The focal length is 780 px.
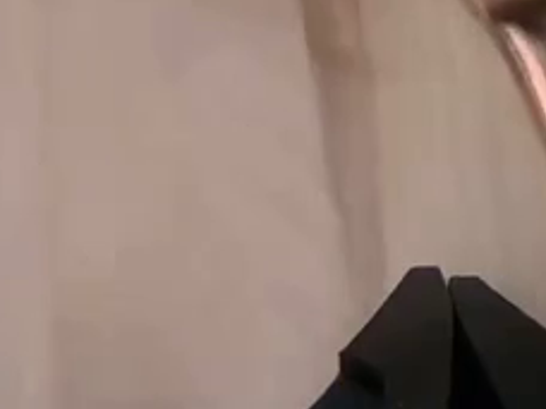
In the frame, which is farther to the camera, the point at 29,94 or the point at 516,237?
the point at 29,94

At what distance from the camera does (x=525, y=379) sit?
0.07 meters

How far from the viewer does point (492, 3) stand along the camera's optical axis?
125 mm

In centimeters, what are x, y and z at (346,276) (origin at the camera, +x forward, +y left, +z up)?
(12.1, -1.2, -1.1)

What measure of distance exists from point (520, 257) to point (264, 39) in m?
0.06

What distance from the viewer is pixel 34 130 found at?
139 millimetres

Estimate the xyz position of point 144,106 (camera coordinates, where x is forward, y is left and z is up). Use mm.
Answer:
(135, 21, 17)

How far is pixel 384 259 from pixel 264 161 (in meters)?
0.03

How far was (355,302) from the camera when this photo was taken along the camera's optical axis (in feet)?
0.39

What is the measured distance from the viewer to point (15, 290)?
5.19 inches

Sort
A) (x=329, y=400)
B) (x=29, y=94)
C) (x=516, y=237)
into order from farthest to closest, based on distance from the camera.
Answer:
(x=29, y=94) > (x=516, y=237) > (x=329, y=400)

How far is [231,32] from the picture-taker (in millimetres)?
136

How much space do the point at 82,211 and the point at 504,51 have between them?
0.07 meters

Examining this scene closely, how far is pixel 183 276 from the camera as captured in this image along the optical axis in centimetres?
12.6

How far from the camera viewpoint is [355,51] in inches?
5.12

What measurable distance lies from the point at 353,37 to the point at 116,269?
5.4 centimetres

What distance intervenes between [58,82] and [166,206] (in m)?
0.03

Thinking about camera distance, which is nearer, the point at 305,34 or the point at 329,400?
the point at 329,400

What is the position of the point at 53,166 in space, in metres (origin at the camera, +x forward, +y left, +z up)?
(0.136, 0.036, 0.006)

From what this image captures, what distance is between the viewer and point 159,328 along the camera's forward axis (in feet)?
0.41

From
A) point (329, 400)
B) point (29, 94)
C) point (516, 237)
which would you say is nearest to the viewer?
point (329, 400)
